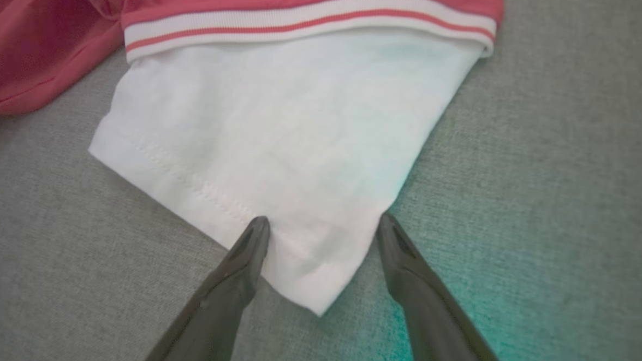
nearer the camera, the point at 434,81 or the point at 438,319	the point at 438,319
the point at 438,355 distance from the point at 434,81	9.8 cm
lens-to-point at 355,244 distance	9.5 cm
